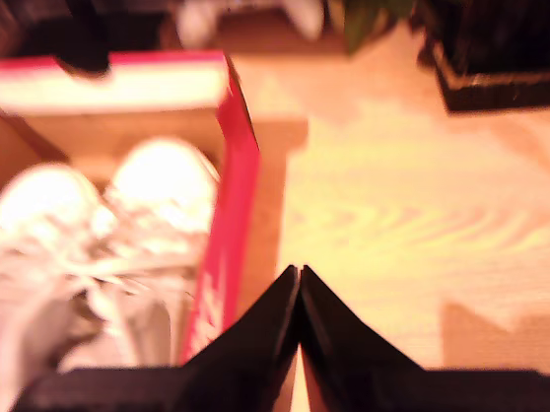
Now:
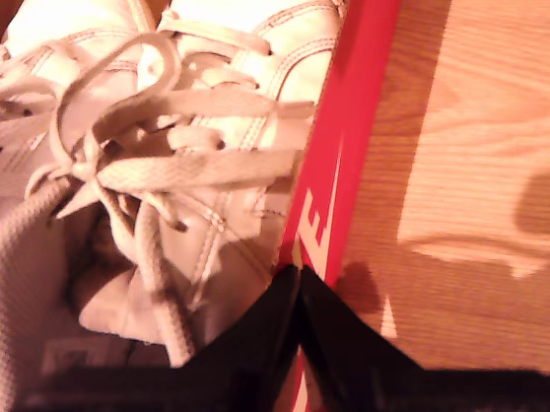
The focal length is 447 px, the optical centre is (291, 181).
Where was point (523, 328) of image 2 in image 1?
hidden
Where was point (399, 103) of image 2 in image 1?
[270, 227]
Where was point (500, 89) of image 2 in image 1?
[325, 211]
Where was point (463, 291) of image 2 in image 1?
hidden
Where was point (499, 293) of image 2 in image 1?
hidden
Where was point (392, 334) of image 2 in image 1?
hidden
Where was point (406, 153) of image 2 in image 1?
[278, 256]
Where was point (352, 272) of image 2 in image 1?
hidden
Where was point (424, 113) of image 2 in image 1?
[285, 231]
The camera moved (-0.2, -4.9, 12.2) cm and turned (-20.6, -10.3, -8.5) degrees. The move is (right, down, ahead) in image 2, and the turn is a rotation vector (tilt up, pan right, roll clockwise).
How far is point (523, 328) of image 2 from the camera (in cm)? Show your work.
Match in image 1: hidden, so can't triangulate
Depth by eye ≈ 17.7 cm
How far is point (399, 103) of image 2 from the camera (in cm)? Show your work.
Match in image 1: (270, 227)
Lens distortion: small
Corrected for the turn = (270, 227) rotated by (20.6, 10.3, 8.5) degrees = (357, 66)
Shift in x = 357 − 399 = -42 px
Pixels from centre = 357 − 291 = 66 px
Depth = (focal length × move right − pixels from centre × move ahead) / shift = (447 × (-0.2) − 66 × 12.2) / (-42) = (-89.4 − 805.2) / (-42) = -894.6 / (-42) = 21.3 cm
